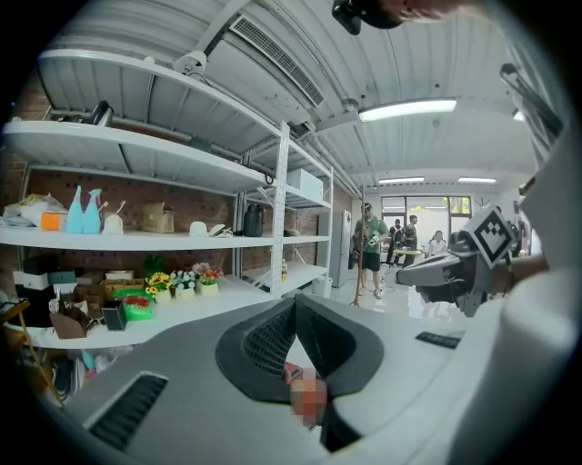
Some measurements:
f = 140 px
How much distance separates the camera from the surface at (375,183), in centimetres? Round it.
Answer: 435 cm, roughly.
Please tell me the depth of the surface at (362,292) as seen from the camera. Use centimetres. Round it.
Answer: It's 216 cm away.
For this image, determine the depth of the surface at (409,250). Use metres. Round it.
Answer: 2.66 m.
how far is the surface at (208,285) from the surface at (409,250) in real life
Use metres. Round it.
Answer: 3.78 m or so.
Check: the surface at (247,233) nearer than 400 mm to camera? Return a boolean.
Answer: false
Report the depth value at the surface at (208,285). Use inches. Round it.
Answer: Looks like 32 in.
